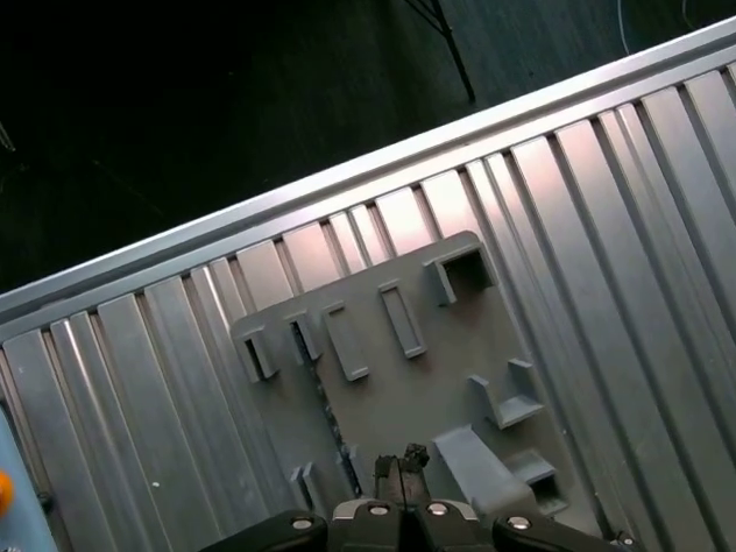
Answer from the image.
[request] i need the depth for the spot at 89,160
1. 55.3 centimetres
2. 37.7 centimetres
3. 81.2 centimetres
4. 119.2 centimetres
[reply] 4
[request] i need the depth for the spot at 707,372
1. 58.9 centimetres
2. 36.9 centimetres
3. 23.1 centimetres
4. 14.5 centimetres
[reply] 2
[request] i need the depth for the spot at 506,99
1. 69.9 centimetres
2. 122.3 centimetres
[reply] 2
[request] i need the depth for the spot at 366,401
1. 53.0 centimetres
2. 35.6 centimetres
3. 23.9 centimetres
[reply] 2
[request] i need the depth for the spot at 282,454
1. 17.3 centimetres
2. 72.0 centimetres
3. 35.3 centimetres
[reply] 3
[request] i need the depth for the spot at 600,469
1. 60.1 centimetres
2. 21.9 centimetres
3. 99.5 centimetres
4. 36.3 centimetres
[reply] 4
